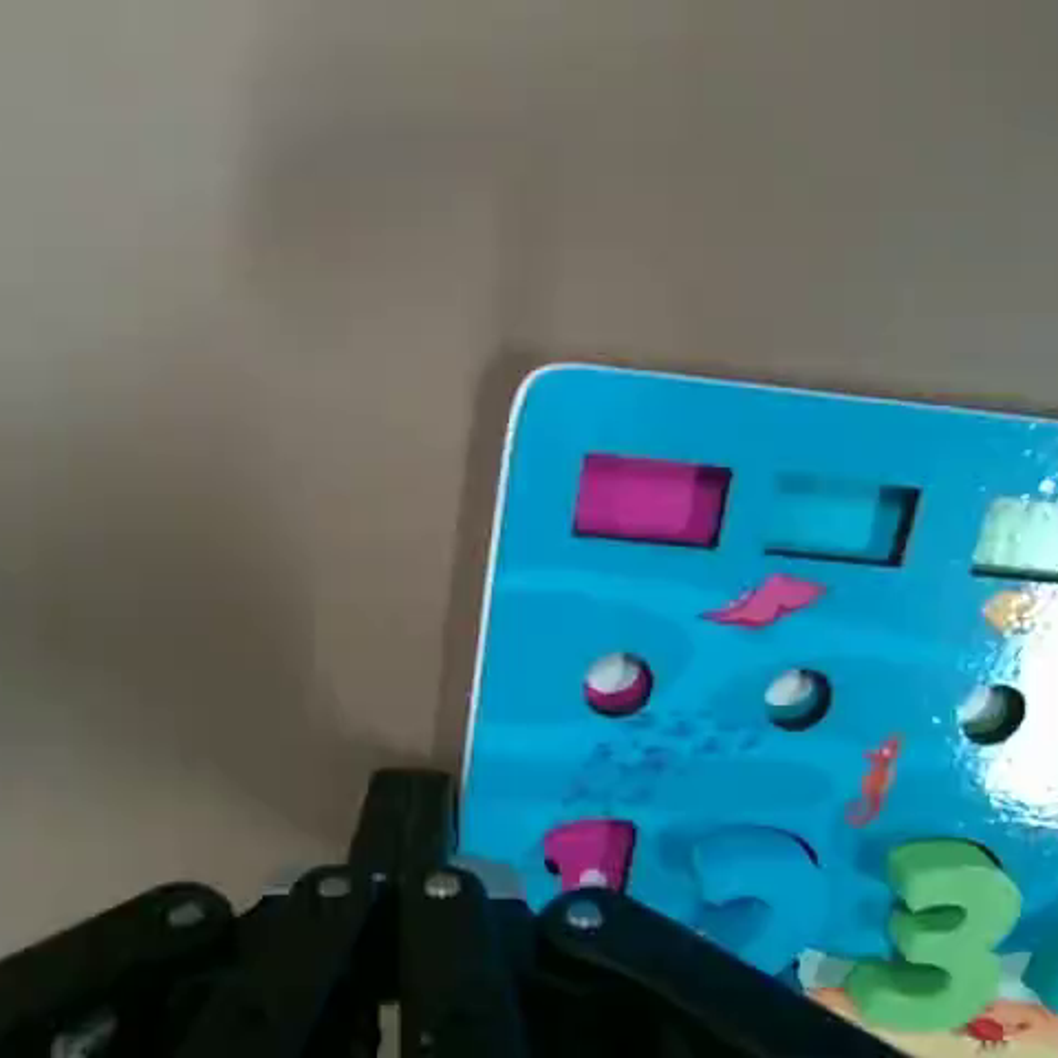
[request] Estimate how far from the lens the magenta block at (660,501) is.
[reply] 0.139 meters
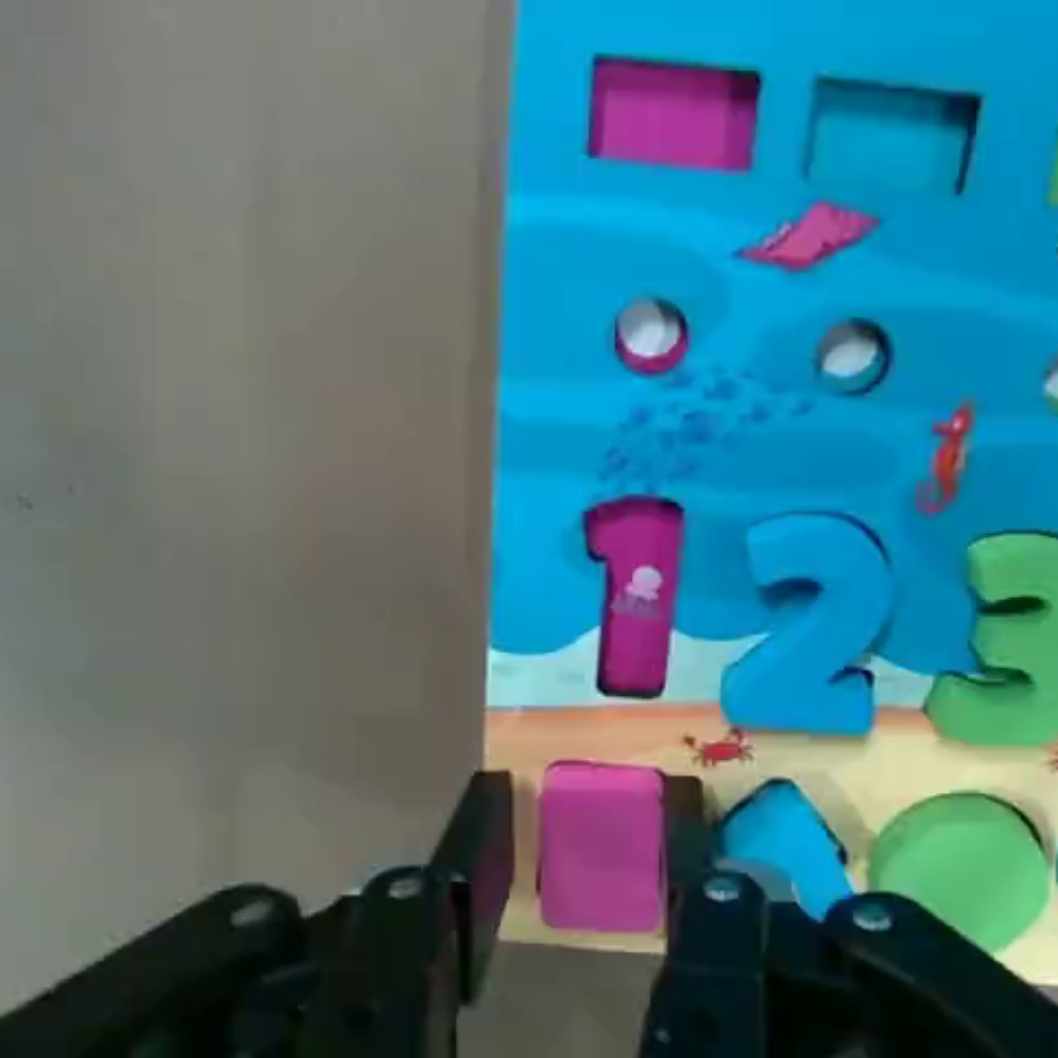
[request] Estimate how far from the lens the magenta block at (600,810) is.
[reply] 0.160 meters
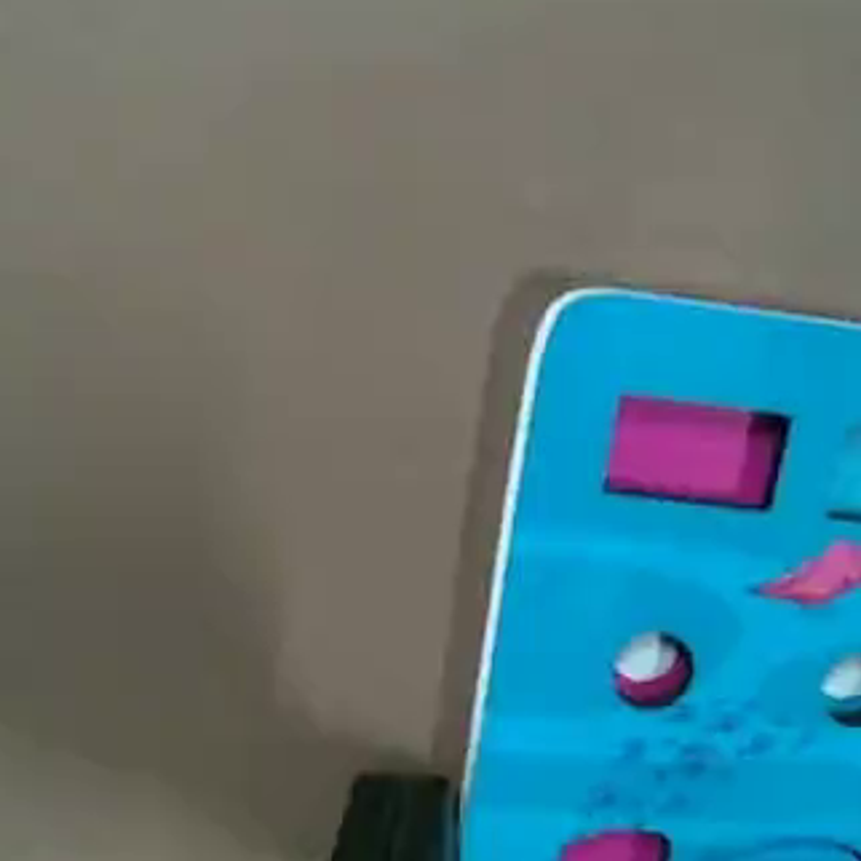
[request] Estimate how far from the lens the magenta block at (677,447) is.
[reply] 0.144 meters
